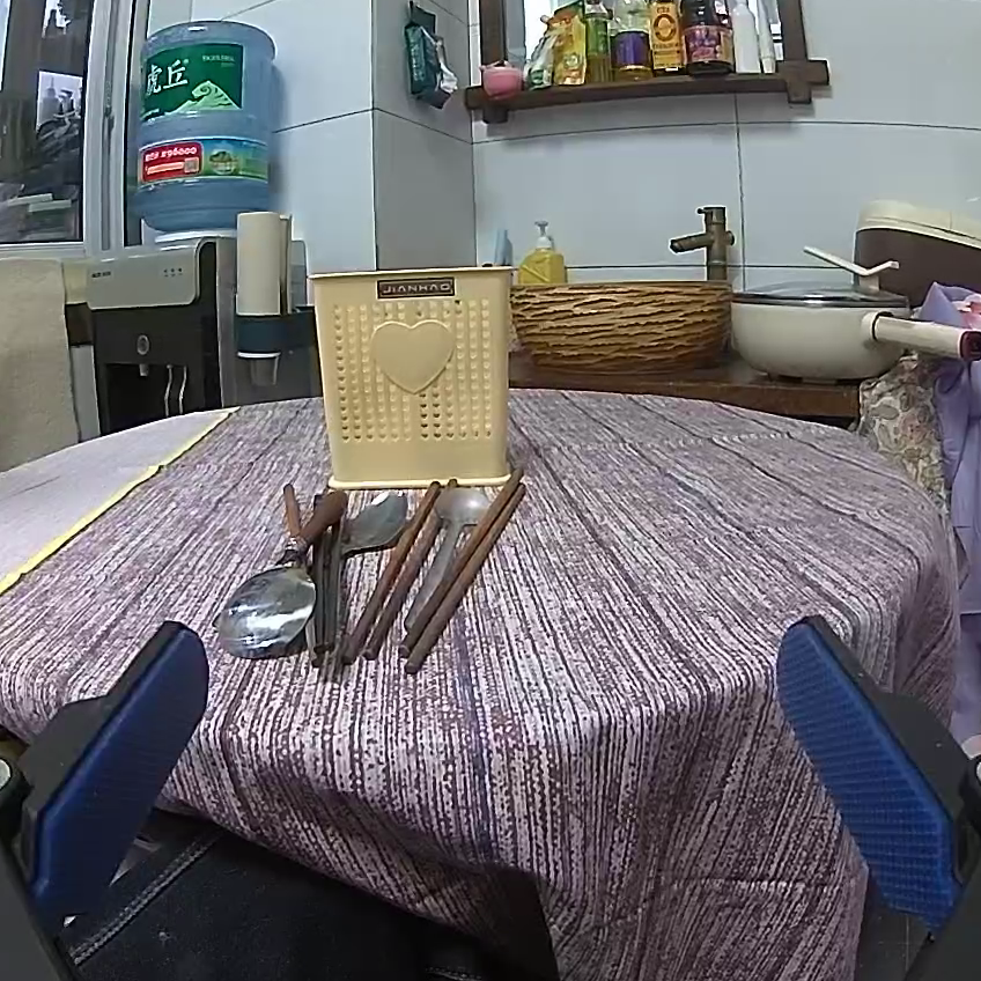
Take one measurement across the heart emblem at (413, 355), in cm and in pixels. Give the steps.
Physical size ≈ 5.3 cm
Edges: (375, 359), (451, 353)
Size in the image = √((451 - 375)² + (359 - 353)²) = 76 px
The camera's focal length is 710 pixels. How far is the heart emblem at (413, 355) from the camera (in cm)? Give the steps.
Depth = focal length · physical size / size in the image = 710 · 5.3 / 76 = 49.5 cm
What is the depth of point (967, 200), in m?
1.129
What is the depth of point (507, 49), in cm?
145.4
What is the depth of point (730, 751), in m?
0.234
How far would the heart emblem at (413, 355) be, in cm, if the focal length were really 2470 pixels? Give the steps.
Depth = focal length · physical size / size in the image = 2470 · 5.3 / 76 = 172.2 cm
